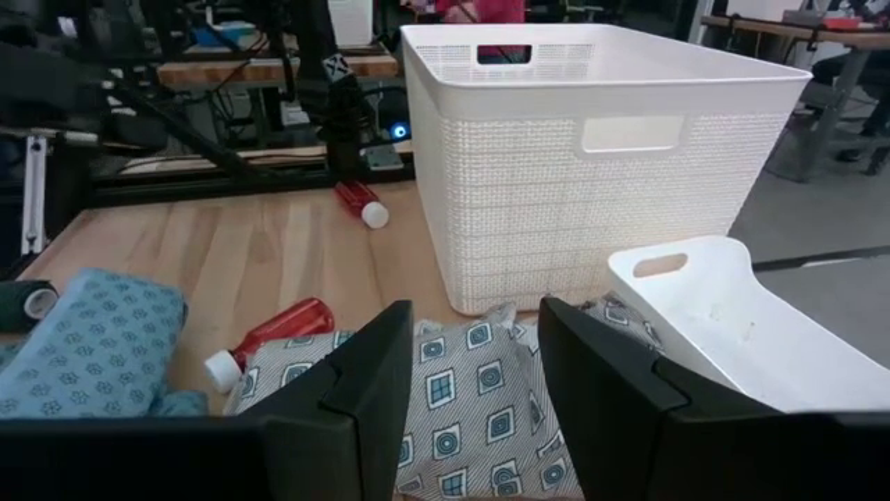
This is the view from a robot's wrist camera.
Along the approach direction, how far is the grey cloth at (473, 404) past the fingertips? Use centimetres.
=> 11.7
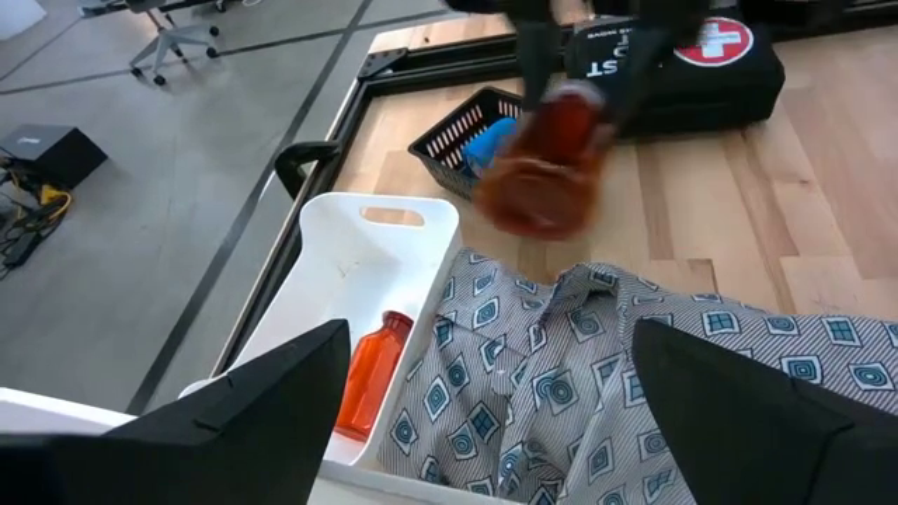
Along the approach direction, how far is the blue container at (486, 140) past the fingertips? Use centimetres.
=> 32.6
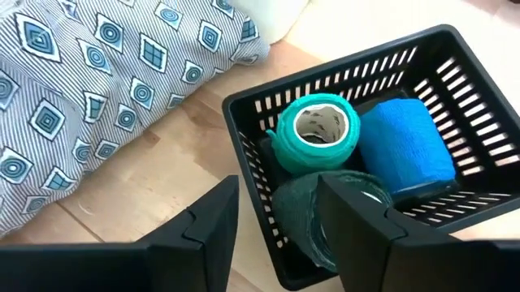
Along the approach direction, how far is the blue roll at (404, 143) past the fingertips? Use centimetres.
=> 5.2
